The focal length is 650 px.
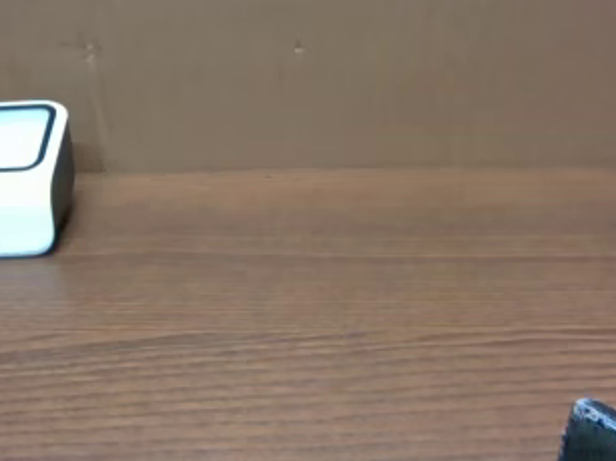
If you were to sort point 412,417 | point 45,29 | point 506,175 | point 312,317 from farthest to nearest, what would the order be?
point 506,175 > point 45,29 > point 312,317 > point 412,417

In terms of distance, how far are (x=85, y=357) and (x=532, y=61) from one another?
1.499 feet

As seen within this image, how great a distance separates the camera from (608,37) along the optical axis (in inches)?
23.24

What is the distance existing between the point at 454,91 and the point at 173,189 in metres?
0.274

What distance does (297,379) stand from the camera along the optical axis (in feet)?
1.234

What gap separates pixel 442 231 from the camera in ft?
1.739

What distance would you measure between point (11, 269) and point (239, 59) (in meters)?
0.271

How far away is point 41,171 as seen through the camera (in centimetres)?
47.6

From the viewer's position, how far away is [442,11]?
0.573 m

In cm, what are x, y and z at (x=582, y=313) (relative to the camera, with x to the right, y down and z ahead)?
(17.3, 5.2, 43.6)

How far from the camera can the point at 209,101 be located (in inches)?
23.74

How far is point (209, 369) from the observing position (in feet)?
1.256

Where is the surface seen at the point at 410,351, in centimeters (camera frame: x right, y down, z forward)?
(5.9, 7.2, 40.0)

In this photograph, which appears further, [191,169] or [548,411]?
[191,169]

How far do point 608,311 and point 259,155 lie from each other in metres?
0.330

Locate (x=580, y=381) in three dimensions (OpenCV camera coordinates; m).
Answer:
(0.150, 0.083, 0.382)

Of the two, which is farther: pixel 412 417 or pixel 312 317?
pixel 312 317

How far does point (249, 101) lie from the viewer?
0.605 metres

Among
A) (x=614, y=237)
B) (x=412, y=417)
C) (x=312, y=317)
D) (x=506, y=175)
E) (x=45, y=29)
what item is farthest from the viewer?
(x=506, y=175)

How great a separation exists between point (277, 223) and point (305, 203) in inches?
1.65

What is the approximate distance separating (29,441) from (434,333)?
0.795 feet

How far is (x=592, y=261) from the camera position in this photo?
493mm

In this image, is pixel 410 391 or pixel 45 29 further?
pixel 45 29
